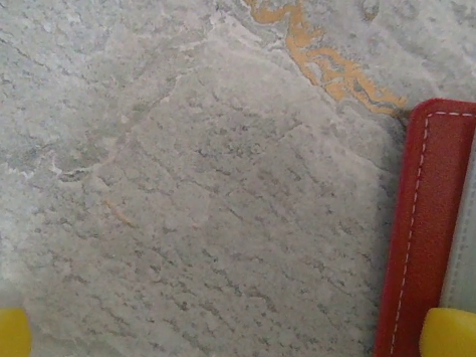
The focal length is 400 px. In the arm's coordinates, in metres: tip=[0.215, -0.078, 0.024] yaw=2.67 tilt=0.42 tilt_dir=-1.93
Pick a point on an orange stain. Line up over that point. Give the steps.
Orange stain: pixel (328, 70)
Where the gripper would land: (226, 311)
Error right in the picture ≈ 0.026 m
Error up in the picture ≈ 0.063 m
Picture right, in the arm's axes = (cos(yaw), sin(yaw)) = (cos(2.67), sin(2.67)) = (-0.891, 0.454)
Picture up, in the arm's axes = (-sin(yaw), cos(yaw)) = (-0.454, -0.891)
Move = error right × picture right + error up × picture up = 0.026 × (-0.891, 0.454) + 0.063 × (-0.454, -0.891) = (-0.052, -0.044) m
Target = tip + move = (0.215, -0.078) + (-0.052, -0.044) = (0.163, -0.122) m
Distance to move = √((-0.052)² + (-0.044)²) = 0.068 m
Lined up before moving (within 0.02 m)? 0.068 ≥ 0.02, so no
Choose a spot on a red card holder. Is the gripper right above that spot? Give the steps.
Red card holder: pixel (442, 124)
Where the gripper would land: (226, 311)
Error right in the picture ≈ 0.052 m
Error up in the picture ≈ 0.048 m
Picture right, in the arm's axes = (cos(yaw), sin(yaw)) = (cos(2.67), sin(2.67)) = (-0.891, 0.454)
Picture up, in the arm's axes = (-sin(yaw), cos(yaw)) = (-0.454, -0.891)
Move = error right × picture right + error up × picture up = 0.052 × (-0.891, 0.454) + 0.048 × (-0.454, -0.891) = (-0.068, -0.019) m
Target = tip + move = (0.215, -0.078) + (-0.068, -0.019) = (0.147, -0.097) m
Distance to move = √((-0.068)² + (-0.019)²) = 0.071 m
Lined up (within 0.02 m)? 0.071 ≥ 0.02, so no
